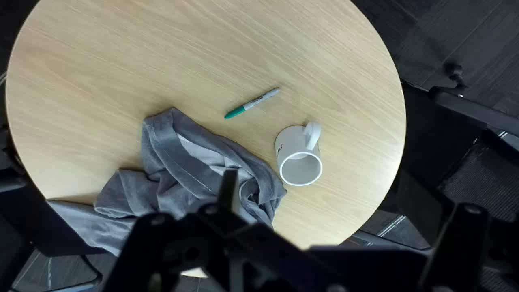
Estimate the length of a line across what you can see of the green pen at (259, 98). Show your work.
Physical span ≈ 13.3 cm
Endpoints: (224, 117), (279, 89)
Span in pixels = √((279 − 224)² + (117 − 89)²) = 62 px
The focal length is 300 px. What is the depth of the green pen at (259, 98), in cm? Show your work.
Distance = focal length × physical span ÷ span in pixels = 300 × 13.3 ÷ 62 = 64.4 cm
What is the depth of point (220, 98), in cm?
63.2
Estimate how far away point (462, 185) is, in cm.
101.7
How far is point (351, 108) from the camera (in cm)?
66.2
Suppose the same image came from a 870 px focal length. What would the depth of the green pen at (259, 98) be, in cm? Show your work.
Distance = focal length × physical span ÷ span in pixels = 870 × 13.3 ÷ 62 = 186.6 cm
